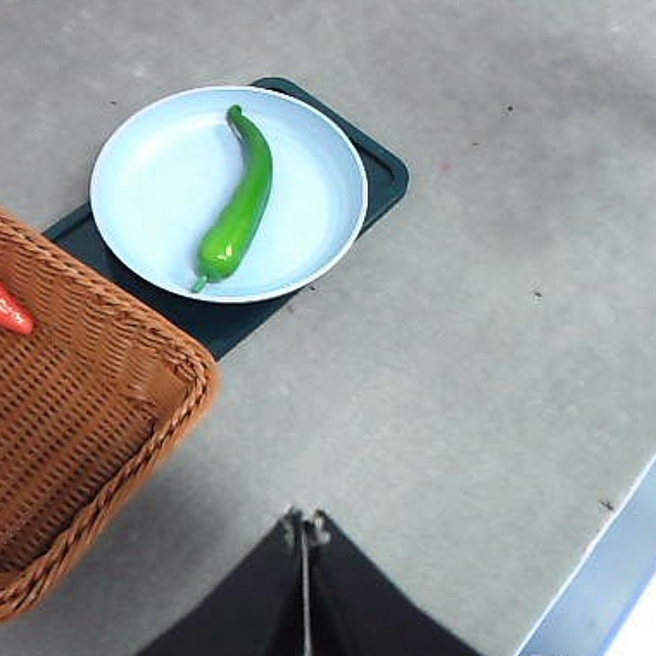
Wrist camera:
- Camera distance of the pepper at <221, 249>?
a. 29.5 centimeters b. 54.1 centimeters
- b
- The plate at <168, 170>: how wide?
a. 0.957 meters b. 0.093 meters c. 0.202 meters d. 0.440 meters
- c
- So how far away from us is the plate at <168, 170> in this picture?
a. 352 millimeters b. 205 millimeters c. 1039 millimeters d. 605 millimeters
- d
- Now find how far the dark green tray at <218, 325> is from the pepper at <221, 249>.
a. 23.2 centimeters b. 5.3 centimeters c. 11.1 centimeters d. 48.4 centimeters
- b
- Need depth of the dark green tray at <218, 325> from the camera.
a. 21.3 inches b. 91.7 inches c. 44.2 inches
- a
